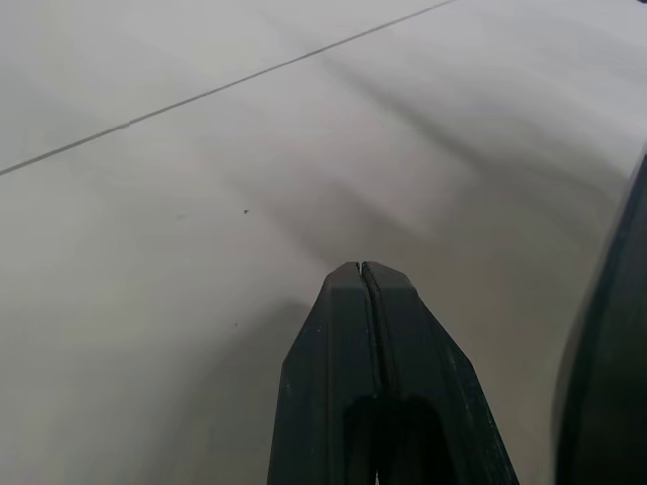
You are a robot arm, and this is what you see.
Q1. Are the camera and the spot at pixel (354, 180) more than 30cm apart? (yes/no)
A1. no

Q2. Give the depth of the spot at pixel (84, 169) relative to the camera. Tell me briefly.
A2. That's 11.9cm.

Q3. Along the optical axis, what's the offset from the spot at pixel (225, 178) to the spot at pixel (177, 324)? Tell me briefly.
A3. -3.5cm.

